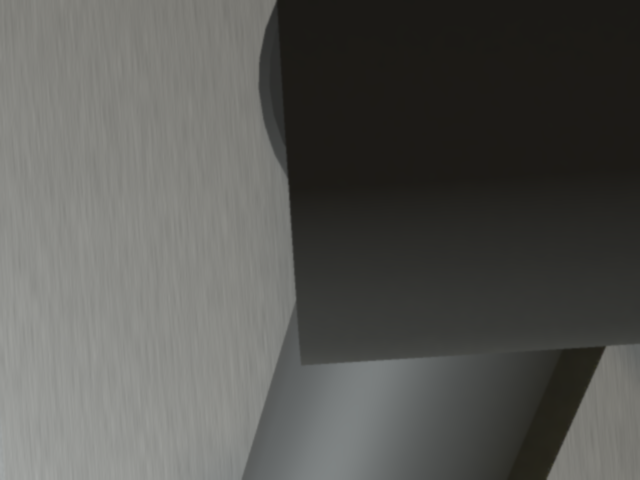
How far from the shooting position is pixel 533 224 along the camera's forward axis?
519 millimetres

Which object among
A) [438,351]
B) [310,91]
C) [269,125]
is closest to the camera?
[310,91]

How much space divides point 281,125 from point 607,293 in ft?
1.256

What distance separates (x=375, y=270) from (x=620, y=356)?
0.426m

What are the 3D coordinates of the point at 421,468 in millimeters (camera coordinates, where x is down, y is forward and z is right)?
(54, 591, 24)

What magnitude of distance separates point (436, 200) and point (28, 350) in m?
0.441

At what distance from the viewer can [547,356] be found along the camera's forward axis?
565 millimetres

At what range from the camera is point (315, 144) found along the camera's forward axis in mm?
514

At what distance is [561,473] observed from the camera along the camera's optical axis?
3.056 ft

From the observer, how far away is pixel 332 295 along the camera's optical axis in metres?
0.527

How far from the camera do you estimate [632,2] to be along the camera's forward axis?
20.50 inches

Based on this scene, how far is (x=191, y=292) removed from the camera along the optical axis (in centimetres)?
93.4

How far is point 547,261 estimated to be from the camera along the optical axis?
20.55 inches

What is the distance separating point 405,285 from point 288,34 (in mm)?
58

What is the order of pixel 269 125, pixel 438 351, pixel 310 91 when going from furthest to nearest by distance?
pixel 269 125, pixel 438 351, pixel 310 91

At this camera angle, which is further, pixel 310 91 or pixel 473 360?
pixel 473 360

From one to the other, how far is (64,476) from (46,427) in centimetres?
1.9

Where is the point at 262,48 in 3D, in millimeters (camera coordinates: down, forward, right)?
(-70, 907, -21)

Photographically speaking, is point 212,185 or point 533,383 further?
point 212,185

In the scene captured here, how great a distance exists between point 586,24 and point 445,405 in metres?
0.103

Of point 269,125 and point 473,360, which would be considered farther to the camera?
point 269,125

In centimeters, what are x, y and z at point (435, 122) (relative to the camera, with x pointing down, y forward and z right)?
(-2.4, 51.4, 2.4)

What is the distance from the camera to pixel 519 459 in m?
0.595
